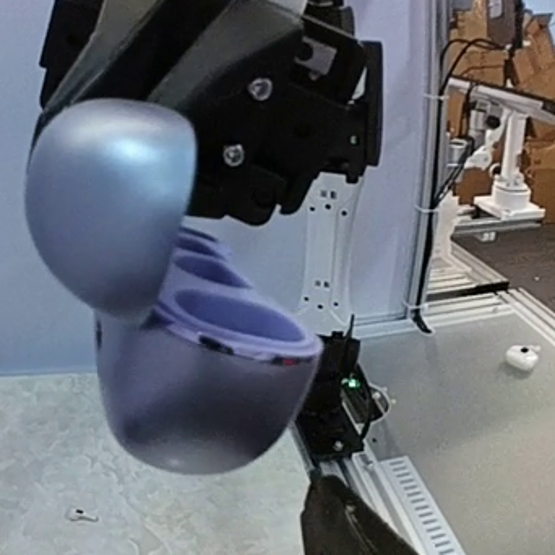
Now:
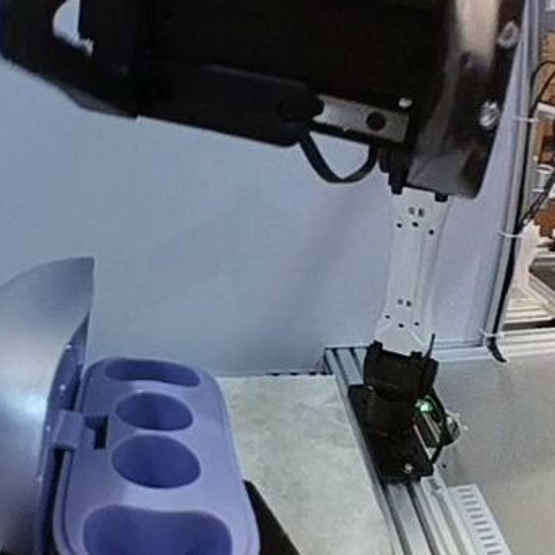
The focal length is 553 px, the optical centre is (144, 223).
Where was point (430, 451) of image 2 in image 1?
[360, 427]
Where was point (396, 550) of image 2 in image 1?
hidden
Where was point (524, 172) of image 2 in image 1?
[437, 149]
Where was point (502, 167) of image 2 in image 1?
[414, 145]
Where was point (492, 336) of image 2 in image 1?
[416, 308]
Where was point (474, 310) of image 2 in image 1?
[396, 284]
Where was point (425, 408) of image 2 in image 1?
[353, 384]
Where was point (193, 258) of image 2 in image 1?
hidden
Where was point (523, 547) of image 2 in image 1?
[458, 514]
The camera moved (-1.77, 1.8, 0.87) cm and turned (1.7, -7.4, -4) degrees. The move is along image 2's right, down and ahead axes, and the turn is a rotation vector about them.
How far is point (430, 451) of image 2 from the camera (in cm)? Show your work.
Same point in image 1: (360, 427)
Lens distortion: too large to triangulate
Depth by eye ~ 57.7 cm
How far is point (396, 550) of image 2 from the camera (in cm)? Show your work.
Same point in image 1: hidden, so can't triangulate
Depth by eye ~ 45.2 cm
